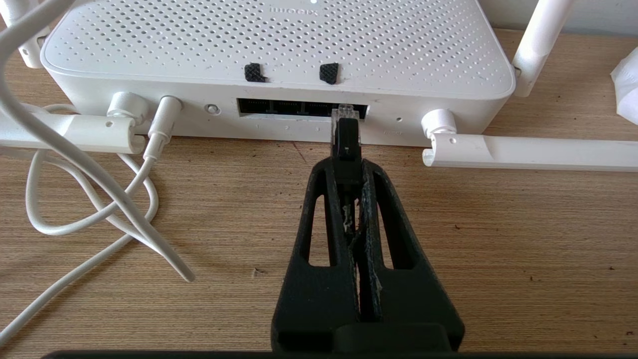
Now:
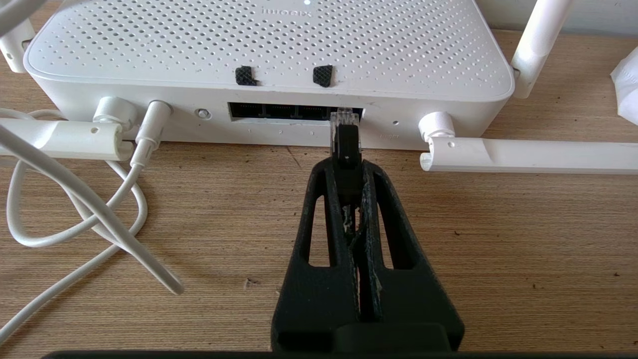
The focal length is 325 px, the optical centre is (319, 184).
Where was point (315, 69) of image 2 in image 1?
[321, 66]
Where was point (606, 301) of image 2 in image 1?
[600, 294]
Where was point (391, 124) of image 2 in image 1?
[395, 120]
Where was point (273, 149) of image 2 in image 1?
[280, 144]
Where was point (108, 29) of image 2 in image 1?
[121, 26]
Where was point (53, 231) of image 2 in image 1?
[69, 221]
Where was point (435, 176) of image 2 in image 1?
[436, 172]
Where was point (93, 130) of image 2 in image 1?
[108, 124]
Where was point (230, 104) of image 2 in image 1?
[239, 100]
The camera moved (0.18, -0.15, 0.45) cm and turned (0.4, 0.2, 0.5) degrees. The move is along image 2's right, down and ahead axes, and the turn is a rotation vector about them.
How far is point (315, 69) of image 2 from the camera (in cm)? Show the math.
Match in image 1: (321, 66)
Lens distortion: small
Without the rotation = (321, 66) rotated by (-0.4, -0.2, -0.5) degrees = (319, 69)
Disparity in x = 319 - 315 = 4 px, too small to triangulate
Depth by eye ≈ 13.1 cm
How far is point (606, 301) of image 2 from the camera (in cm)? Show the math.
Match in image 1: (600, 294)
Lens distortion: small
Without the rotation = (600, 294) rotated by (-0.4, -0.2, -0.5) degrees = (600, 294)
Disparity in y = 294 - 301 = -7 px, too small to triangulate
Depth by eye ≈ 12.4 cm
